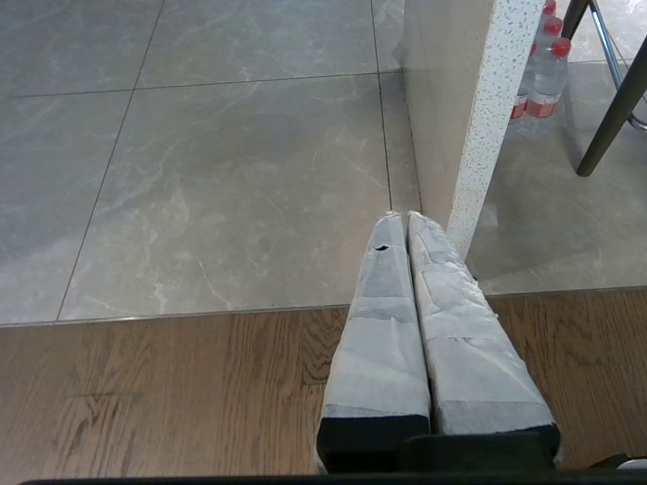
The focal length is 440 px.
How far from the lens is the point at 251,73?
1143 millimetres

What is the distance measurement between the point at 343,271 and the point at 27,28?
1226 millimetres

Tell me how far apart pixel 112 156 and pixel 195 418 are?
63.3 centimetres

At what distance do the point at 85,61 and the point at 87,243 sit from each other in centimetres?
60.7

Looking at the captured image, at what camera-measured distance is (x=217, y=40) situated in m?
1.234

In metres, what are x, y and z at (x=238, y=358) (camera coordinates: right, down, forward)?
(-0.141, 0.193, 0.746)

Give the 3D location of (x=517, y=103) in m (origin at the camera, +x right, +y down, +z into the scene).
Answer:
(0.391, -0.281, 0.855)

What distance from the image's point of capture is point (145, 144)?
41.00 inches

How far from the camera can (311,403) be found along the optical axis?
69.5 cm

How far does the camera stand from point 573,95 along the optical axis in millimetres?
988

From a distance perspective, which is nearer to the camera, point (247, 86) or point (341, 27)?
point (247, 86)

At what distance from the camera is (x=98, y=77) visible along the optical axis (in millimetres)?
1193

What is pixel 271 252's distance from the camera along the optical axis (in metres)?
0.850

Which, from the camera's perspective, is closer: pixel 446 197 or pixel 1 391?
pixel 446 197

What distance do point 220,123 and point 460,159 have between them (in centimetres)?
71.5

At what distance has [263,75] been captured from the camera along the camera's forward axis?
1.134m

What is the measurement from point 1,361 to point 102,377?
0.612ft

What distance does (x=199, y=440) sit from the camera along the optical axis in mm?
686

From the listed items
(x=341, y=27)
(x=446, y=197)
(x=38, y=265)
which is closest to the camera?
(x=446, y=197)

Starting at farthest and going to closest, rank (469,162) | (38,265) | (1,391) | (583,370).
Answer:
(38,265) > (1,391) > (583,370) > (469,162)

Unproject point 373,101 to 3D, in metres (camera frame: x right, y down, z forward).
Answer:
(0.120, -0.335, 1.044)

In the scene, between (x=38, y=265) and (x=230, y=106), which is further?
(x=230, y=106)

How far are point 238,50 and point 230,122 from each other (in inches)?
10.68
